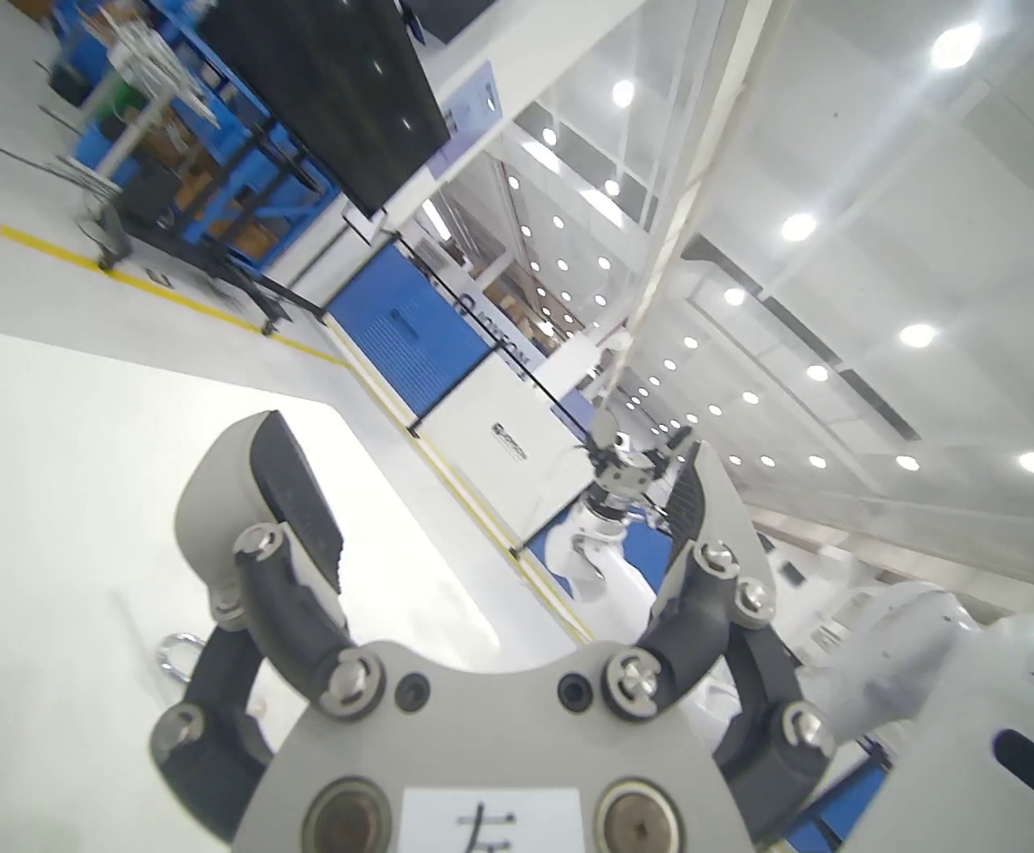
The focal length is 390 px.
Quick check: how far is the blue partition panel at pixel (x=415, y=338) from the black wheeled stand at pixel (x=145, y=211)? About 1.992 meters.
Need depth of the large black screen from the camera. About 1.855 meters.
